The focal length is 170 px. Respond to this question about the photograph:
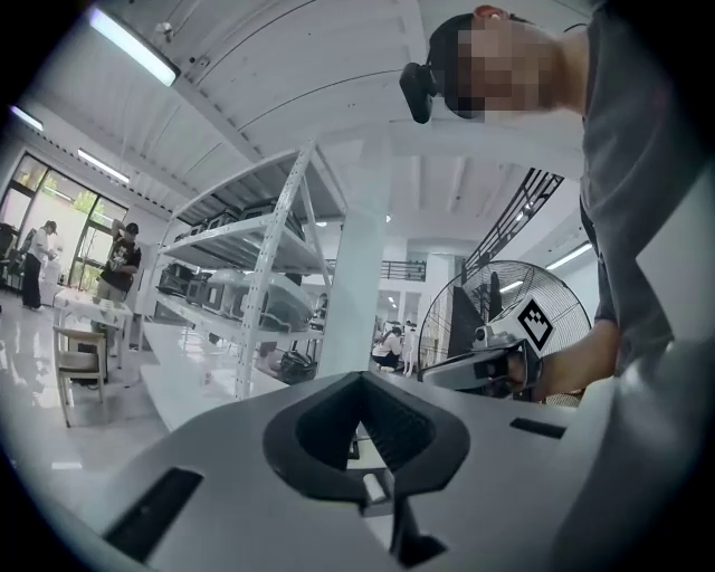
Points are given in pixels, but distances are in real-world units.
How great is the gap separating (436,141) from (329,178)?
1.088 m

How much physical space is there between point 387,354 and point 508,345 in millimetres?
3011

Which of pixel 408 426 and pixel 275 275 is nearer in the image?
pixel 408 426

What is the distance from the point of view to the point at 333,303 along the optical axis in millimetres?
906

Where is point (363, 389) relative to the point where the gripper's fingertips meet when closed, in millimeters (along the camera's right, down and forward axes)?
(-4, 11, -13)

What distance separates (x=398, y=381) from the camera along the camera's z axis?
0.300 ft

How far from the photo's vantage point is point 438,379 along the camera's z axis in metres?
0.157

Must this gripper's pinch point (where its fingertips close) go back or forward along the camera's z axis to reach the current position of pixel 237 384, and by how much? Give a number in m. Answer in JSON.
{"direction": "forward", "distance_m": 0.327}

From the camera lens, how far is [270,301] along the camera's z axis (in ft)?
2.137

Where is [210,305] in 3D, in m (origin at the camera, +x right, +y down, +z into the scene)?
(-0.821, 0.103, 0.764)

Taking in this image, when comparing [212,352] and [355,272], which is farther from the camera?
[212,352]

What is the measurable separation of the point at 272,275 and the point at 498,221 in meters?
4.853

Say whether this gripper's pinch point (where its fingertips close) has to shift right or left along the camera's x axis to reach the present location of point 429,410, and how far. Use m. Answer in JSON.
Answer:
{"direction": "right", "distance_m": 0.021}

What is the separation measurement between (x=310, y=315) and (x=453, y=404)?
886 mm

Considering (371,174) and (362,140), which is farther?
(362,140)

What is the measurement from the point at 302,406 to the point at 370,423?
55 mm

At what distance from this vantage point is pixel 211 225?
2.866ft

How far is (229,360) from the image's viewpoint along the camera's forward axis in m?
1.143

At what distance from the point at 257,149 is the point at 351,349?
98.72 inches

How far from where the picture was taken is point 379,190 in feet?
3.309

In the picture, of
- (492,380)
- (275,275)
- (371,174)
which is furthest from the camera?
(371,174)

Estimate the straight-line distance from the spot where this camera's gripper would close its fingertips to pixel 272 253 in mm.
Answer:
546

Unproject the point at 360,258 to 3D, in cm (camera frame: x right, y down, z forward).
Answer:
(1.3, -15.9, 92.6)

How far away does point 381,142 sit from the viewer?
113.2 centimetres

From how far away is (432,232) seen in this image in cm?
542.2

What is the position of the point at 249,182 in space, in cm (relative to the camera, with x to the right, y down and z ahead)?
(-71.3, -69.0, 89.7)

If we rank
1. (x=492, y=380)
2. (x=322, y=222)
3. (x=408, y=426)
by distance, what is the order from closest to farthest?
(x=408, y=426) → (x=492, y=380) → (x=322, y=222)
